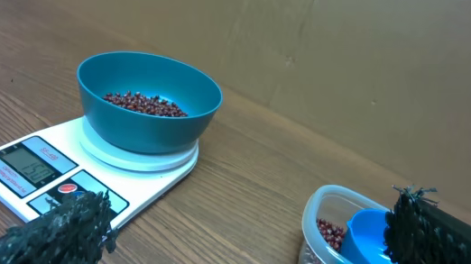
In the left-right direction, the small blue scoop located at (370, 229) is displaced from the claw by 0.124 metres to the right.
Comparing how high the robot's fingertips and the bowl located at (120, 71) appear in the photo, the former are lower.
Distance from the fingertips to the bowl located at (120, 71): 0.362 metres.
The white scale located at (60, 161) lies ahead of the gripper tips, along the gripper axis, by 0.174 metres.
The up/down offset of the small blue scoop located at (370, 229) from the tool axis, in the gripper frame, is 0.181 metres down.
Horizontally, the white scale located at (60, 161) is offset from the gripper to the left.
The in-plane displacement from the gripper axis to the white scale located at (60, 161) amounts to 0.201 metres to the left and 0.112 metres down.
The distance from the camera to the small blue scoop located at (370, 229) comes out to 0.309 metres.
